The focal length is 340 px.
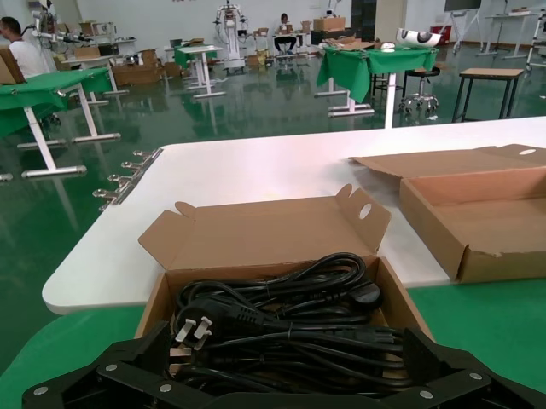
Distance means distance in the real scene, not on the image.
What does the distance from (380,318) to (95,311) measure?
324 mm

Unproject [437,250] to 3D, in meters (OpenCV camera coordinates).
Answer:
(0.211, 0.062, 0.421)

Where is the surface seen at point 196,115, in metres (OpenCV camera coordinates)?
(-0.971, -1.140, 4.394)

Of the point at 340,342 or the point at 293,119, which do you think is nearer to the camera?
the point at 340,342

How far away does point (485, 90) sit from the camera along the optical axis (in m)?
4.138

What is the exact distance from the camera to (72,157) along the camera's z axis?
131.33 inches

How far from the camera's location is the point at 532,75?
4.790 m

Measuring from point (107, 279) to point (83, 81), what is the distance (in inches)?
139.60

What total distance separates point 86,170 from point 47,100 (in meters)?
0.671

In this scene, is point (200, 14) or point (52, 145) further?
point (200, 14)

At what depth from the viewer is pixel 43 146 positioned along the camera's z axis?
281.3 cm

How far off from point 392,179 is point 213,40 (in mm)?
6845

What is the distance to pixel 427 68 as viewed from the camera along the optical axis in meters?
2.512

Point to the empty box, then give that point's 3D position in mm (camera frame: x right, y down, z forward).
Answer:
(478, 231), at (294, 41, 469)

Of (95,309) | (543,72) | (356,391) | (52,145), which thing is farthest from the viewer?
(543,72)

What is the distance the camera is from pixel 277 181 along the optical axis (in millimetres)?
671

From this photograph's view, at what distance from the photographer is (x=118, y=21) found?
20.799 feet

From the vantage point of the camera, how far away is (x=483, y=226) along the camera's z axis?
477 mm
